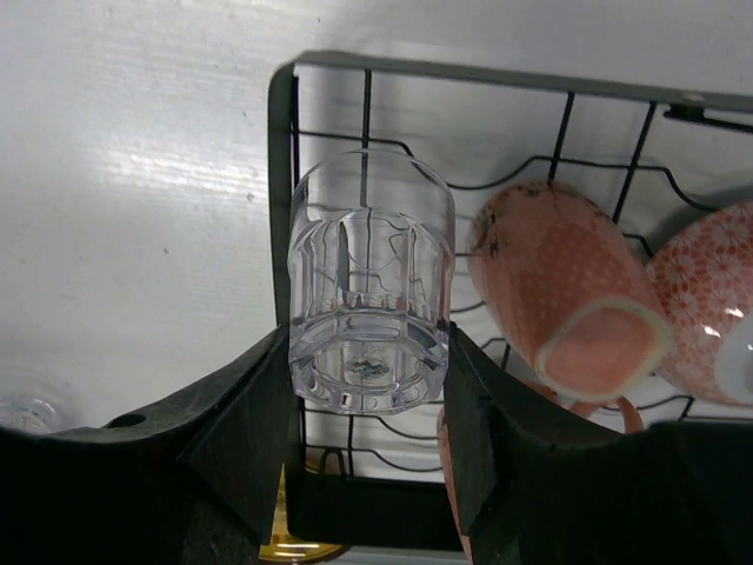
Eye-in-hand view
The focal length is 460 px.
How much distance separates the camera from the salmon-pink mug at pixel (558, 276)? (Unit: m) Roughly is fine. 0.16 m
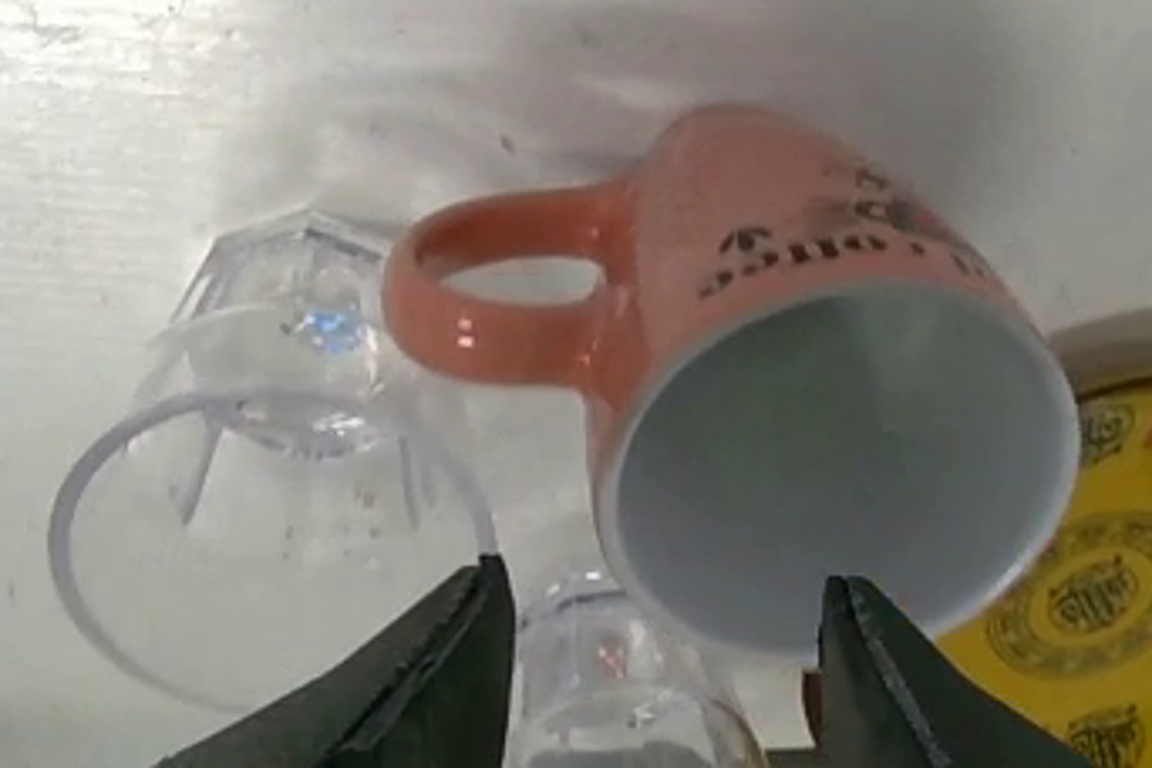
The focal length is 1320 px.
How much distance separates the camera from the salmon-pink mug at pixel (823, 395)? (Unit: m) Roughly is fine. 0.19 m
